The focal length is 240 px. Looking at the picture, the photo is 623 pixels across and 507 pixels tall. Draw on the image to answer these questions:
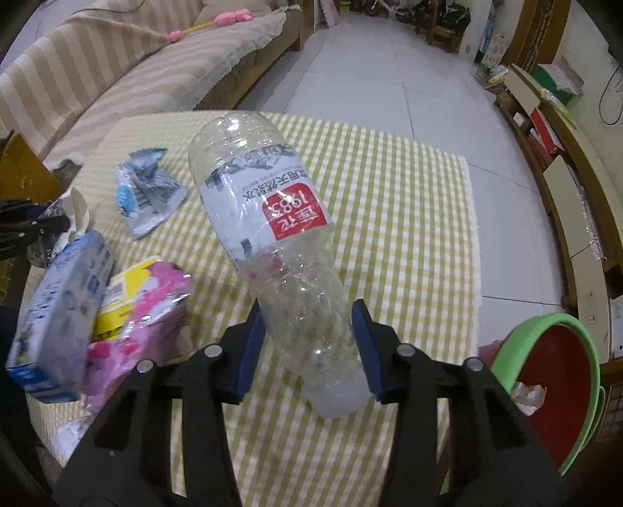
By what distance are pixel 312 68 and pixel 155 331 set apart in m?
1.551

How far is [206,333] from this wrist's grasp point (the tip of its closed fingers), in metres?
0.080

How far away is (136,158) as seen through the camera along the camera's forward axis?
183mm

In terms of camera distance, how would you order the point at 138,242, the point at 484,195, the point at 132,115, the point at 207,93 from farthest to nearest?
the point at 484,195, the point at 207,93, the point at 132,115, the point at 138,242

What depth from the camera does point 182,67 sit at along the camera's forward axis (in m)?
0.483

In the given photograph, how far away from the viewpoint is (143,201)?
0.574ft

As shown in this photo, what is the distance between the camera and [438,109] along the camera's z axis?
3.303 ft

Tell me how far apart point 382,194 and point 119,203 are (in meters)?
0.239

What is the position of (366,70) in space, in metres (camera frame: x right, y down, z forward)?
(0.355, -1.095, 1.179)

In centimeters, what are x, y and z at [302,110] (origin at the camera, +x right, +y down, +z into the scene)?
(-3.5, -59.7, 94.7)

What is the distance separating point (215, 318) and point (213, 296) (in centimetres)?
1.6

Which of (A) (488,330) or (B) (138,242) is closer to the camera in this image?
(B) (138,242)

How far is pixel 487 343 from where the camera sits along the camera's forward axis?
0.527 m

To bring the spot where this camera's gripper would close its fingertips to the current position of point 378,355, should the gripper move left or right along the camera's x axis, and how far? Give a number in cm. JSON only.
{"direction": "right", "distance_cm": 2.3}

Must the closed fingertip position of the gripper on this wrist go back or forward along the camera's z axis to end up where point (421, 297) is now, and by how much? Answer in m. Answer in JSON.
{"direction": "forward", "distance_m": 0.031}

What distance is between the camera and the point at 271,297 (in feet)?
0.328

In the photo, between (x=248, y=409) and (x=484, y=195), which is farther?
(x=484, y=195)

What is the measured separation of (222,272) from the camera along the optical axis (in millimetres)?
169

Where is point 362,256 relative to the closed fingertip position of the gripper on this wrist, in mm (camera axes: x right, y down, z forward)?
(37, -28, 46)

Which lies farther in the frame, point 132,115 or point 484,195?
point 484,195

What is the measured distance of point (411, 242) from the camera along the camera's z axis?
7.10 inches

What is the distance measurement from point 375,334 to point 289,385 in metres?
0.082

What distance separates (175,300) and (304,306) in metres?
0.058

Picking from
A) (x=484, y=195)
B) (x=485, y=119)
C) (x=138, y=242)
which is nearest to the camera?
(x=138, y=242)

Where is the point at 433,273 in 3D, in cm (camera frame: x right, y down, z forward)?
(9.6, 2.2, 16.9)

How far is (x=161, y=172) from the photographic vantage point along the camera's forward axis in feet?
0.625

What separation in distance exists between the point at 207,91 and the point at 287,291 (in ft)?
2.271
